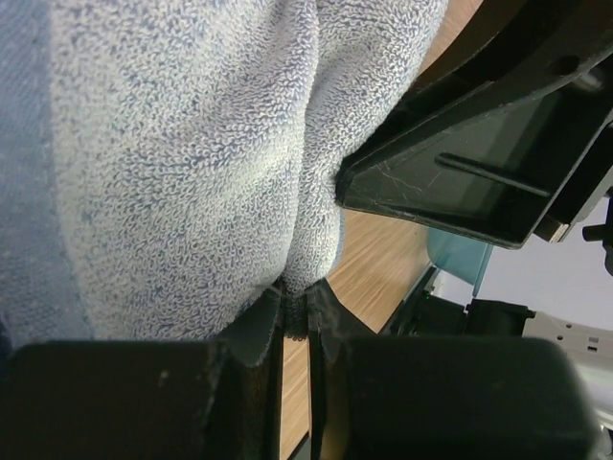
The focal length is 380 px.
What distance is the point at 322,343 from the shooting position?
0.075m

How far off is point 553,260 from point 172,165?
31.69 inches

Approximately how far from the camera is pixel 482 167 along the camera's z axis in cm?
13.5

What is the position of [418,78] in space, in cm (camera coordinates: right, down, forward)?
(4.2, -5.9, 14.3)

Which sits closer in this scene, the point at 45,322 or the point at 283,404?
the point at 45,322

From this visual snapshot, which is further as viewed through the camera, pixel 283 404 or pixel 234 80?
pixel 283 404

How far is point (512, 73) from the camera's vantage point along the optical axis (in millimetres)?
121

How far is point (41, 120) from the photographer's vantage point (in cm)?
6.8

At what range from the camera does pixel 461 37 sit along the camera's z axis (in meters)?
0.148

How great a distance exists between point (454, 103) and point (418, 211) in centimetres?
3.8

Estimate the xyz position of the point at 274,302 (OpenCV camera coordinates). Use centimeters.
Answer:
(-0.9, 2.0, 10.5)

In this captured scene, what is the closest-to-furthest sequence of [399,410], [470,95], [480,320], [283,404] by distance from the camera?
[399,410], [470,95], [283,404], [480,320]

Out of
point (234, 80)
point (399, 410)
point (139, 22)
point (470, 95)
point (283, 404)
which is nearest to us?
point (399, 410)

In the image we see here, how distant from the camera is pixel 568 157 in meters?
0.132

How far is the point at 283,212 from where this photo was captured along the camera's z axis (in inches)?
4.52

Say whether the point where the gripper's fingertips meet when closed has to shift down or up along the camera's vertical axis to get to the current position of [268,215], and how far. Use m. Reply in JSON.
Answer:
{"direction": "up", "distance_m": 0.023}

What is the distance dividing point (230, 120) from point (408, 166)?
0.062 meters

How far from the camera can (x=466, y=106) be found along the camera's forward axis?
12.1 centimetres

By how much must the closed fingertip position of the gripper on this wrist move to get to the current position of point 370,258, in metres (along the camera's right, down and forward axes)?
(0.053, 0.002, 0.148)

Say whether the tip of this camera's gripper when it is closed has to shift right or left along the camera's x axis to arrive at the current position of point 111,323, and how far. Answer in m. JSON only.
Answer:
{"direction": "left", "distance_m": 0.047}

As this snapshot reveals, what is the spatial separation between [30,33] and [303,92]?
0.205 feet

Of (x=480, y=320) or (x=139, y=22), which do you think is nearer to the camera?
(x=139, y=22)

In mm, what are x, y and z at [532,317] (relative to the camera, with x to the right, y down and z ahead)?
(264, 100, 437)

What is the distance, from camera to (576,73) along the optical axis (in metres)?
0.113

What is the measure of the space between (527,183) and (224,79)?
4.46 inches

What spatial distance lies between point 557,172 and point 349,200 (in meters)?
0.078

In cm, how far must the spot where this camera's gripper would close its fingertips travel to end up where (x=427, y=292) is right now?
42.0
